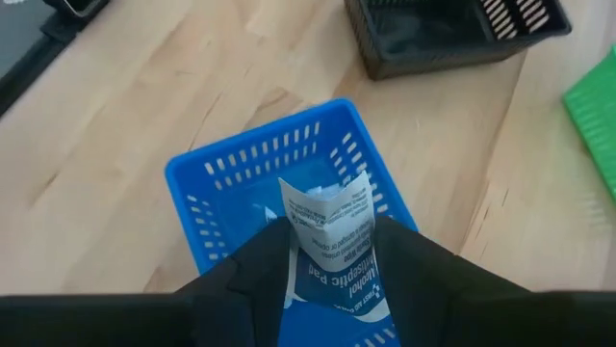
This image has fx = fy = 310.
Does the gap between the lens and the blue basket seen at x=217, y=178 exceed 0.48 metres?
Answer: no
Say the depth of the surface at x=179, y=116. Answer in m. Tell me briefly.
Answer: I'd say 0.236 metres.
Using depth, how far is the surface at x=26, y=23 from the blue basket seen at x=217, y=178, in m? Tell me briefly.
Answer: About 0.198 metres.
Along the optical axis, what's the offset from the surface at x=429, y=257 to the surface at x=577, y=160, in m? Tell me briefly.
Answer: Depth difference is 0.188 metres.
